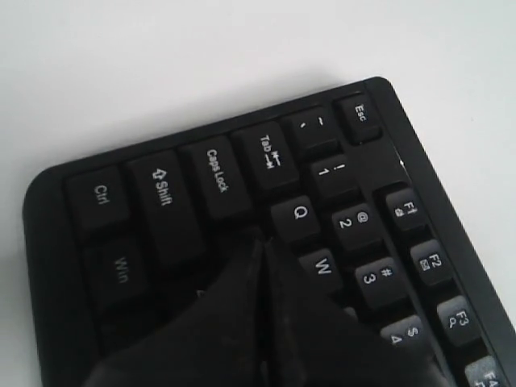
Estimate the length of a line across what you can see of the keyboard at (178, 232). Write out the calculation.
Real size ~ 14.5 cm
Endpoints: (25, 232), (464, 232)
Size in the image = 464 - 25 = 439 px
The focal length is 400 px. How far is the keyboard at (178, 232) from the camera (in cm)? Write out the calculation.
Depth = focal length * real size / size in the image = 400 * 14.5 / 439 = 13.2 cm
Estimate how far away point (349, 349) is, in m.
0.060
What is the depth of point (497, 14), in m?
0.199
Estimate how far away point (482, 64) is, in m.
0.188
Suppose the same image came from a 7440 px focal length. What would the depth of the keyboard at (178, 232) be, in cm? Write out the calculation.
Depth = focal length * real size / size in the image = 7440 * 14.5 / 439 = 245.7 cm
